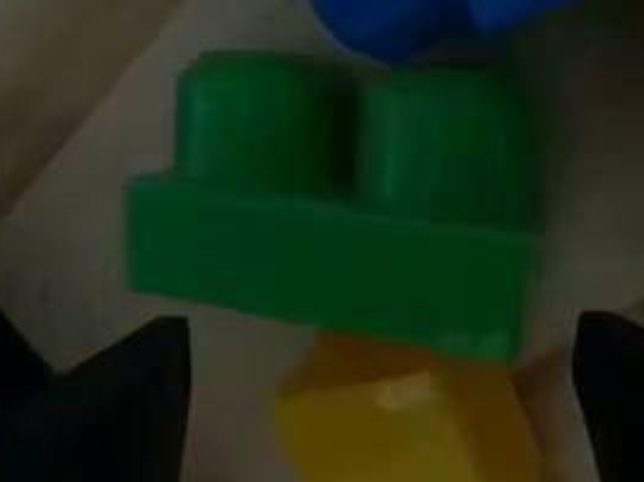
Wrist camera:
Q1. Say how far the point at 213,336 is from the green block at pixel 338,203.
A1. 64 millimeters

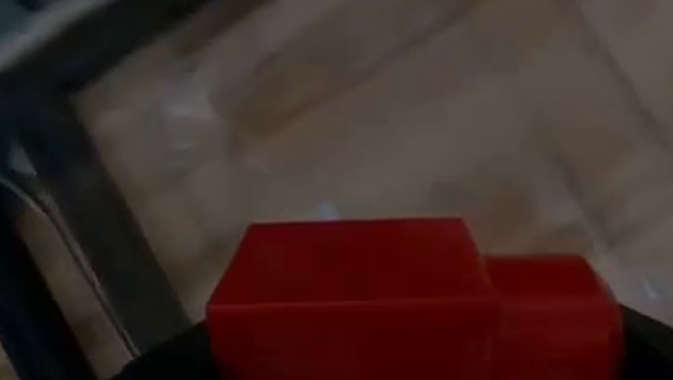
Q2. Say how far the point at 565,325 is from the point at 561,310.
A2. 2 millimeters

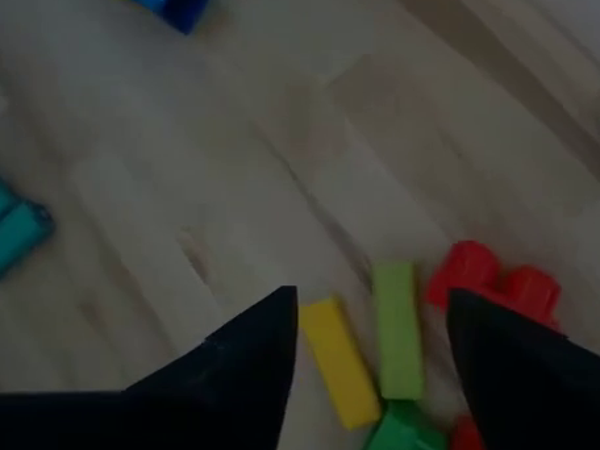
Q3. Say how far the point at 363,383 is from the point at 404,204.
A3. 104 millimeters

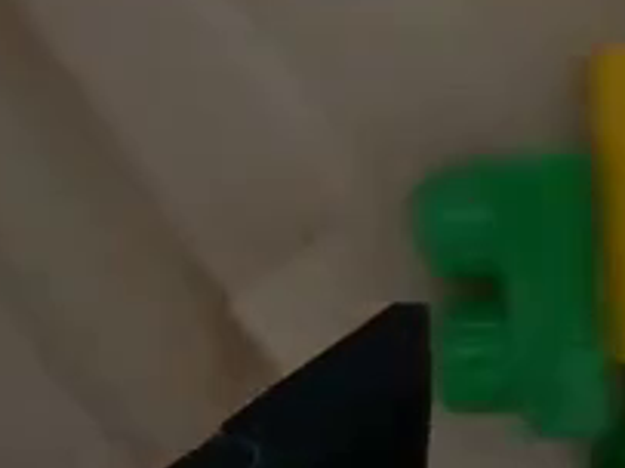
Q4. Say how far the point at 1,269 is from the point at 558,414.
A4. 139 millimeters

